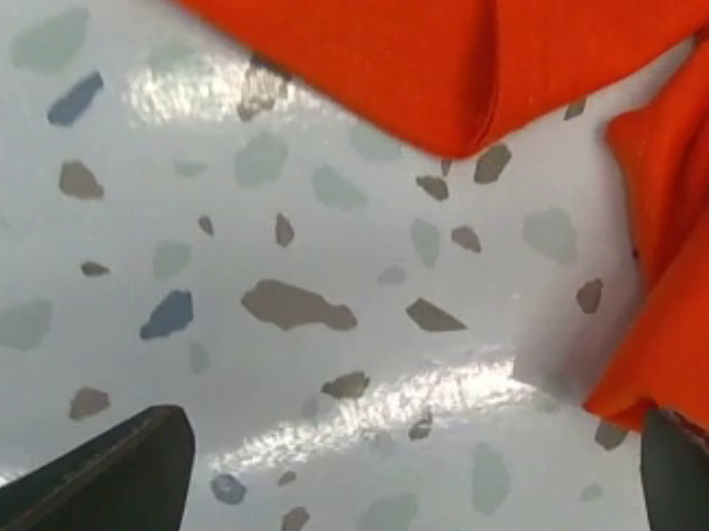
Q1. I'd like the distance from the camera to the spot at pixel (x=396, y=464).
A: 13.8 inches
B: 9.6 inches
A1. B

Q2. I'd like the distance from the camera to the spot at pixel (x=653, y=163).
A: 9.6 inches
B: 5.5 inches
A2. A

Q3. I'd like the distance from the camera to the spot at pixel (x=216, y=288).
A: 9.0 inches
B: 5.5 inches
C: 14.9 inches
A3. A

Q4. I'd like the distance from the camera to the spot at pixel (x=170, y=354).
A: 15.9 inches
B: 9.0 inches
C: 28.1 inches
A4. B

Q5. I'd like the distance from the camera to the spot at pixel (x=639, y=185).
A: 9.7 inches
B: 2.6 inches
C: 19.0 inches
D: 5.0 inches
A5. A

Q6. I'd like the distance from the camera to the spot at pixel (x=490, y=102).
A: 5.3 inches
B: 3.0 inches
C: 16.6 inches
D: 9.4 inches
A6. D

Q7. What distance is the spot at pixel (x=609, y=73) from the camera at?
A: 3.2 inches
B: 4.6 inches
C: 9.5 inches
D: 6.6 inches
A7. C

